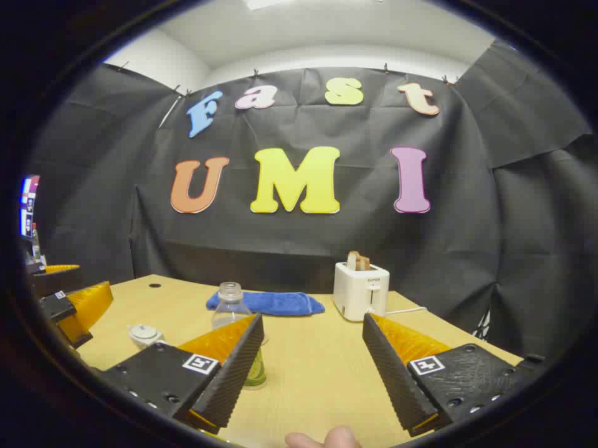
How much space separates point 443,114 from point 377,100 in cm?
36.1

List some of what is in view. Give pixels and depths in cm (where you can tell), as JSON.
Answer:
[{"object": "water bottle", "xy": [232, 308]}, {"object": "table", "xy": [316, 367], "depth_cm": 28.5}]

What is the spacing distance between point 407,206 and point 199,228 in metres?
0.884

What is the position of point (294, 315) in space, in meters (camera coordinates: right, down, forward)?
(-0.018, 0.311, 0.542)

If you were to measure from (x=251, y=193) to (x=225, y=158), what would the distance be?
0.923ft

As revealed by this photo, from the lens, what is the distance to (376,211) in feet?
2.305

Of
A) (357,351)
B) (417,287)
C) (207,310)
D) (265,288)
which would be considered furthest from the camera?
(265,288)

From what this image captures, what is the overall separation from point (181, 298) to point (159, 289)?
0.552 feet

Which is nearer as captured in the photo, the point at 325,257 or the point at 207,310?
the point at 207,310

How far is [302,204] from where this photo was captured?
778 mm

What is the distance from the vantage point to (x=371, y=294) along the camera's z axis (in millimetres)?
464

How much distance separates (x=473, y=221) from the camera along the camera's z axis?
0.554 m

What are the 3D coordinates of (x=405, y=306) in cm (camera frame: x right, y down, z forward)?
(35.1, 31.6, 54.9)

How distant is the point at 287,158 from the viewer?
32.41 inches

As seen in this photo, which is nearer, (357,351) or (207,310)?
(357,351)

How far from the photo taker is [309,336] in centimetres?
42.0

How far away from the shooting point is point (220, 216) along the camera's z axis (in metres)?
0.836

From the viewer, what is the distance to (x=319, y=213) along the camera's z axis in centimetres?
76.0
